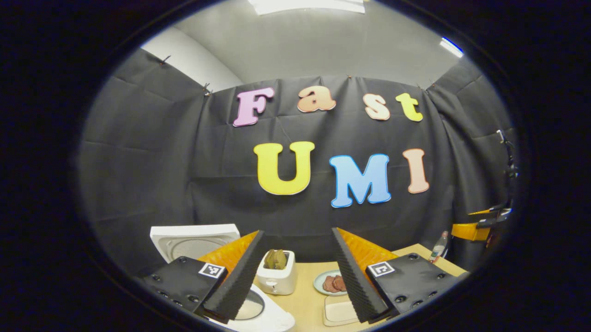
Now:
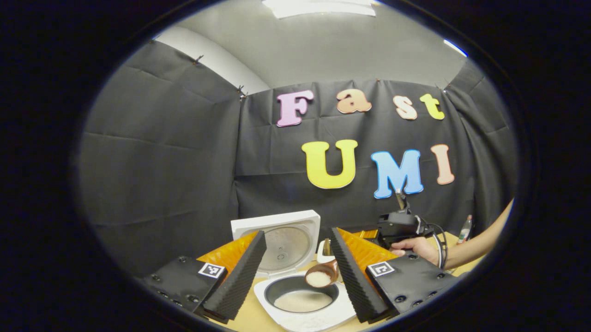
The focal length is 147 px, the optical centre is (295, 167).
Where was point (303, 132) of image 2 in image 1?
[258, 133]
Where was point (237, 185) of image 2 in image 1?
[193, 186]
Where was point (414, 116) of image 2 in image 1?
[386, 116]
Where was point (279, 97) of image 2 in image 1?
[239, 95]
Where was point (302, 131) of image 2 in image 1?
[258, 131]
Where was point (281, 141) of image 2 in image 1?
[236, 142]
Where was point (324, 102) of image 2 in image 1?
[285, 100]
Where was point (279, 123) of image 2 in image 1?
[235, 123]
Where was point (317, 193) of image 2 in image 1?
[270, 199]
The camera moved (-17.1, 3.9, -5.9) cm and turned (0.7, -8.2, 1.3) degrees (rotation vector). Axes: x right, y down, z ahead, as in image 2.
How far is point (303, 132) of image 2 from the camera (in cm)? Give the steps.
Match in image 1: (258, 133)
Lens distortion: too large to triangulate
Estimated depth ≈ 100.1 cm
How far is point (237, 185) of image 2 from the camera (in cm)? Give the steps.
Match in image 1: (193, 186)
Lens distortion: too large to triangulate
Estimated depth ≈ 101.7 cm
